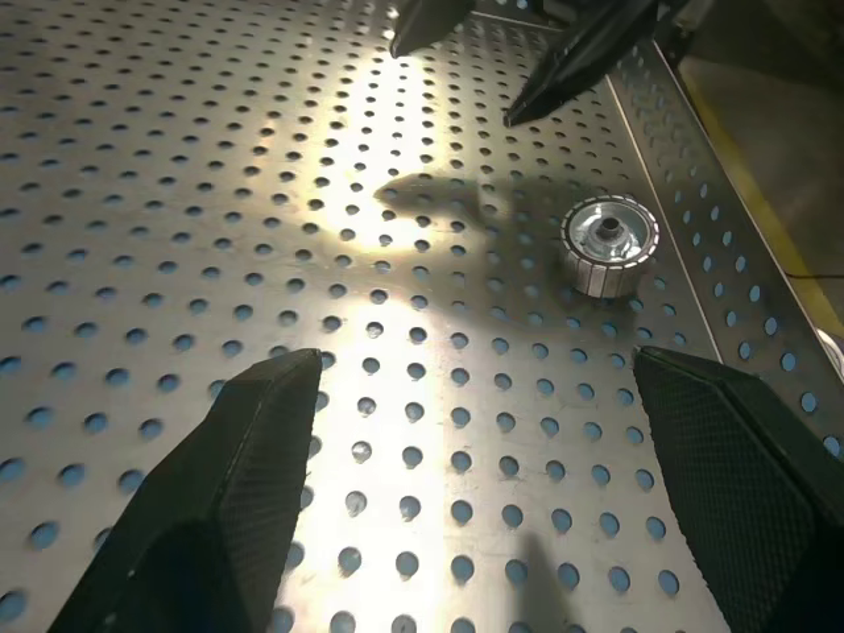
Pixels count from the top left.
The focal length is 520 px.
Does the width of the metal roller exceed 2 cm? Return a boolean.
True
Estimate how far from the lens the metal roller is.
Depth: 19.6 cm.
